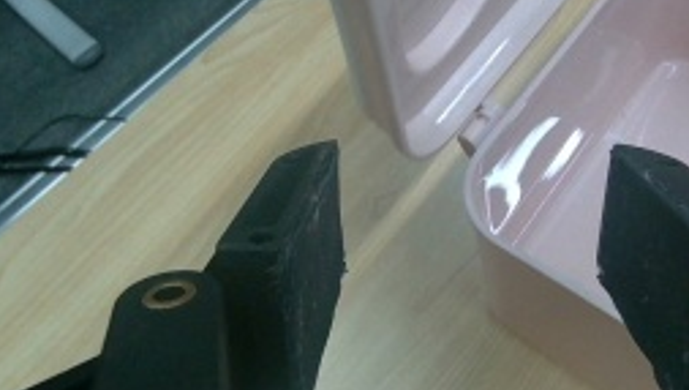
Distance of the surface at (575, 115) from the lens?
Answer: I'd say 0.290m.
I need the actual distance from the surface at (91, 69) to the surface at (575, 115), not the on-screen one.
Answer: Roughly 1.298m.
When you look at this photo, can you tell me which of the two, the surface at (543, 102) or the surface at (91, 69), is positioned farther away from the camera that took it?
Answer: The farther one is the surface at (91, 69).
